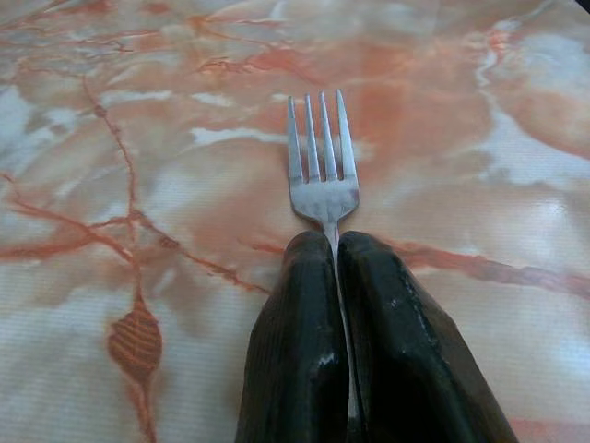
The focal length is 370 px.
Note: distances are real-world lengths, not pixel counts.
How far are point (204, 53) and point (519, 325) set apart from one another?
0.20m

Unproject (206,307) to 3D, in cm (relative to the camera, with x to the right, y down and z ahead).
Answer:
(-2.4, 2.6, 10.5)

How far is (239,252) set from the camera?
11.6 centimetres

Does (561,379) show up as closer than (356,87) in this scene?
Yes

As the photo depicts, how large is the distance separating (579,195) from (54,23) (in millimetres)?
330

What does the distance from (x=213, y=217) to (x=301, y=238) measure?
37 mm

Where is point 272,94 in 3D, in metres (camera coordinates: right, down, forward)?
(-0.009, -0.057, 0.175)

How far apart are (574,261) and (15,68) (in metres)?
0.29

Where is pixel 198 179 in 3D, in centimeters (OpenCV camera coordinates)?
(-3.5, -1.3, 14.0)

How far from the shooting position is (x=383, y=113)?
0.511 feet

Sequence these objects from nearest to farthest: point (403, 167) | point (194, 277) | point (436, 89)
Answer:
point (194, 277), point (403, 167), point (436, 89)

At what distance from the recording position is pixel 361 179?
0.430 feet

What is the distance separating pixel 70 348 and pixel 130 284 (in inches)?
0.88

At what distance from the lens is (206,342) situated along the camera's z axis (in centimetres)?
9.8

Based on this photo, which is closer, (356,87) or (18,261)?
(18,261)

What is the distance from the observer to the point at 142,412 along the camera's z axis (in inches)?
3.48

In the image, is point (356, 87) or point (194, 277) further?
point (356, 87)

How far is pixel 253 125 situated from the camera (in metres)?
0.16

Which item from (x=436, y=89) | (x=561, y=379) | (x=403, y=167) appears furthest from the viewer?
(x=436, y=89)

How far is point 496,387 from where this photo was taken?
8.4 cm

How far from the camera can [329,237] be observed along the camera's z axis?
0.383 ft

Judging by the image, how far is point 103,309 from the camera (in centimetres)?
10.8

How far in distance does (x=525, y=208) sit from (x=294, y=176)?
7.7 cm
